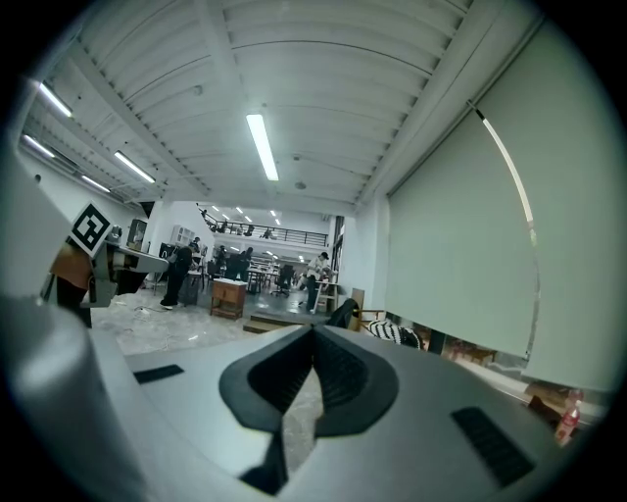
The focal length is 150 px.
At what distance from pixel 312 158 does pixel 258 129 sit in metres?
1.025

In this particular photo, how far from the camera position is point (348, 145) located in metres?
1.784

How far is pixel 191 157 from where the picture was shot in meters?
2.034

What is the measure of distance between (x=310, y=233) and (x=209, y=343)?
4269mm

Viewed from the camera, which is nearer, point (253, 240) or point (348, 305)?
point (348, 305)

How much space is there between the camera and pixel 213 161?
2199mm

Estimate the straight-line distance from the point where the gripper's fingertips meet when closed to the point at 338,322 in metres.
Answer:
1.952

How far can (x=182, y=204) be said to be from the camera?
395.8 cm

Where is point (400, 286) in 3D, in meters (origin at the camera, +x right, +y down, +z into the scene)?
(1.040, 0.426, 1.676)

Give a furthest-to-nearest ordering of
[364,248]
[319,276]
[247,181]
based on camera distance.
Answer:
[319,276], [247,181], [364,248]

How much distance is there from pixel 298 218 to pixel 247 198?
7.181 feet

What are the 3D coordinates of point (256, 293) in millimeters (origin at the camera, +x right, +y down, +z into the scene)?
(-1938, 1321, 4476)

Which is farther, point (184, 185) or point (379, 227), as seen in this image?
point (184, 185)

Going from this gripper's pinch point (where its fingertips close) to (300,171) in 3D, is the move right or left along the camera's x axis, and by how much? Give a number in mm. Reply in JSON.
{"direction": "left", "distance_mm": 282}

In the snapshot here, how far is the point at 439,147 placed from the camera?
107.9cm

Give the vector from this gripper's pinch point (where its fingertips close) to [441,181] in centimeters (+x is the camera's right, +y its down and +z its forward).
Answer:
(122.5, -74.3, 100.4)

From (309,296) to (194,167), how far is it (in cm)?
394.8

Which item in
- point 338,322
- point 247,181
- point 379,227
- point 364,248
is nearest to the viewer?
point 338,322

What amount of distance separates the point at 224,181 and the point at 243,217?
2.152m

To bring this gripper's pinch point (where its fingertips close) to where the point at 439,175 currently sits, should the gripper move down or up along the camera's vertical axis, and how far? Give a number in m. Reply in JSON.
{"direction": "up", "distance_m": 0.817}

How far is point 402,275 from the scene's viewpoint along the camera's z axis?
1676 millimetres

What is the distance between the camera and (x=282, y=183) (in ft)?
9.445

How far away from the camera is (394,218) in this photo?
6.638 ft

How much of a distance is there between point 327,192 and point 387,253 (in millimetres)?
1812

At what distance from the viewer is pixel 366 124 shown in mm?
1403

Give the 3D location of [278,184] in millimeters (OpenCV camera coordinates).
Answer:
(-797, -1430, 2915)

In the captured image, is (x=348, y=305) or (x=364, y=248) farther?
(x=364, y=248)
